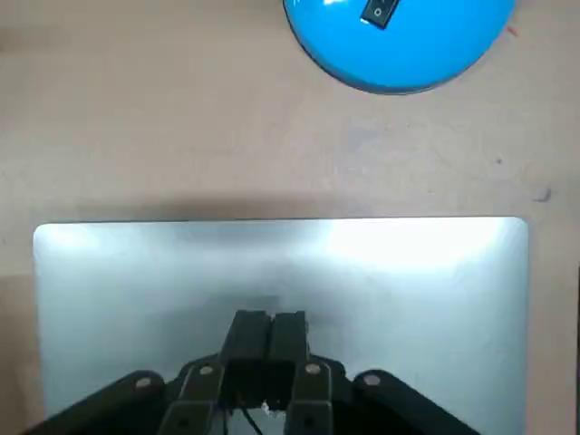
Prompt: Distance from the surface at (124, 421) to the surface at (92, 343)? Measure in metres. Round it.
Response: The distance is about 0.16 m.

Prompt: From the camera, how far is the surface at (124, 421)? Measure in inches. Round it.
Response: 3 in.

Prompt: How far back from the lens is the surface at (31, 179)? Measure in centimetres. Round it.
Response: The depth is 22 cm.

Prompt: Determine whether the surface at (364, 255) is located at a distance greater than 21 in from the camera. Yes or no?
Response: No

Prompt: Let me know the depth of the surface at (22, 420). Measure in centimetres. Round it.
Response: About 23 cm from the camera.

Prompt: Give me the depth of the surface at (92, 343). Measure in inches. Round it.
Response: About 9 in.

